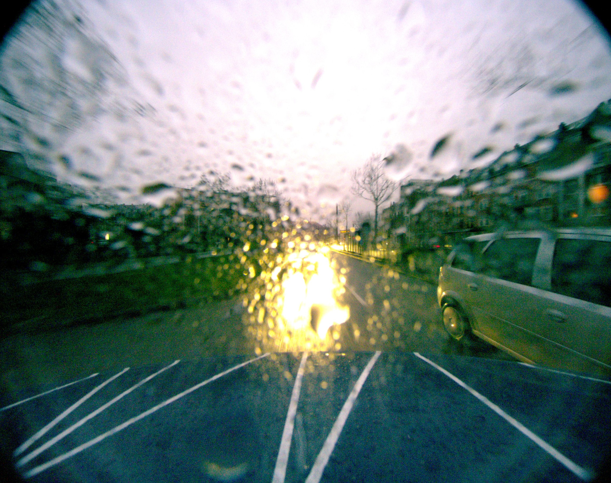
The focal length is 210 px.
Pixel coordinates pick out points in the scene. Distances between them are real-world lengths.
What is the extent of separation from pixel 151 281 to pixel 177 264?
196 inches

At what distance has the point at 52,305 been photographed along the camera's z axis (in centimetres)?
468

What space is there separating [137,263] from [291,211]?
1839 cm

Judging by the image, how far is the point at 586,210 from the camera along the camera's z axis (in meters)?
28.1

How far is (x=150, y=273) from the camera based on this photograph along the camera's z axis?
373 inches

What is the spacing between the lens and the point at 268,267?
12728mm

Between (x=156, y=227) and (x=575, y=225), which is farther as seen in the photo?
(x=575, y=225)

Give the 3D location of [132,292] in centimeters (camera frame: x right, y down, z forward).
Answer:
(-502, 138, 618)

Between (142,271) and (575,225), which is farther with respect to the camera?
(575,225)

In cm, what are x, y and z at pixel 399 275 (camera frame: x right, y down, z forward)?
(440, 147, 1015)

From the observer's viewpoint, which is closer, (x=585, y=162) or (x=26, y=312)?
(x=26, y=312)

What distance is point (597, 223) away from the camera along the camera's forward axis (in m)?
27.0

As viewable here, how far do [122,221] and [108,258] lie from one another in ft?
29.7

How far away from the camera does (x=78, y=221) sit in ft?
57.3

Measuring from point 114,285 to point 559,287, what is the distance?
390 inches

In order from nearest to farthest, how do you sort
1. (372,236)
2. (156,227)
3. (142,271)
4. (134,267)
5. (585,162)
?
(142,271) < (134,267) < (372,236) < (156,227) < (585,162)

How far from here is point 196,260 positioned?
14.7m

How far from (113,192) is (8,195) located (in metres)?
28.7

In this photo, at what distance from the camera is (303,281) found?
1174 cm

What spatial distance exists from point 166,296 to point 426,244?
103ft

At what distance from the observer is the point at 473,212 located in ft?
159

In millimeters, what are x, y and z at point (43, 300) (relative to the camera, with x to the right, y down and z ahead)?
(-6019, 1284, 4903)

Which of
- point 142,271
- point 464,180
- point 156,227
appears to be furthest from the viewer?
point 464,180
